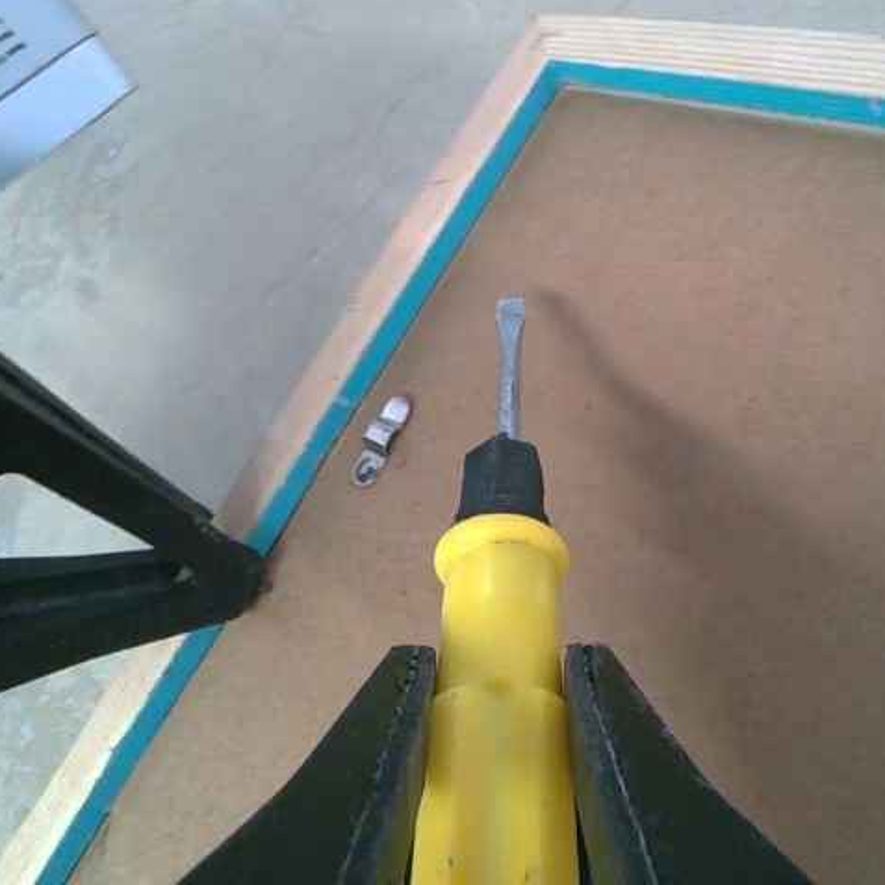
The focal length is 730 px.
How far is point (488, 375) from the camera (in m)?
0.173
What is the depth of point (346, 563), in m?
0.173
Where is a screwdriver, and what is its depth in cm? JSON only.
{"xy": [498, 824], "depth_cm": 7.5}
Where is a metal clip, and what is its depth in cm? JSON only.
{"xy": [381, 429], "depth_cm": 17.9}
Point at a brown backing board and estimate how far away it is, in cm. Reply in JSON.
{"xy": [806, 392], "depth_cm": 14.0}
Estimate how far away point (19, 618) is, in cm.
13.8
